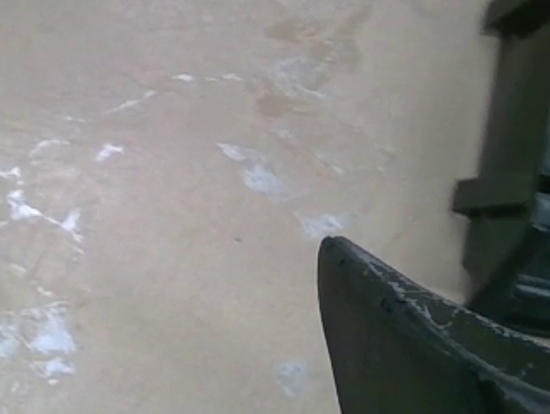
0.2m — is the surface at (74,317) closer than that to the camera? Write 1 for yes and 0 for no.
0
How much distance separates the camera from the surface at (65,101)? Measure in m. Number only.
0.307
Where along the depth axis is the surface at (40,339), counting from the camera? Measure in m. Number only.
0.302
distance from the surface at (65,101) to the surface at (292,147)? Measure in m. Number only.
0.112
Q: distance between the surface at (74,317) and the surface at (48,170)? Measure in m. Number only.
0.070
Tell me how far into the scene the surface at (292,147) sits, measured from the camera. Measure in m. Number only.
0.322
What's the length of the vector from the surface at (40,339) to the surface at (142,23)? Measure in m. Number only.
0.158
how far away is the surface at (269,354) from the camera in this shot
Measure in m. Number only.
0.317
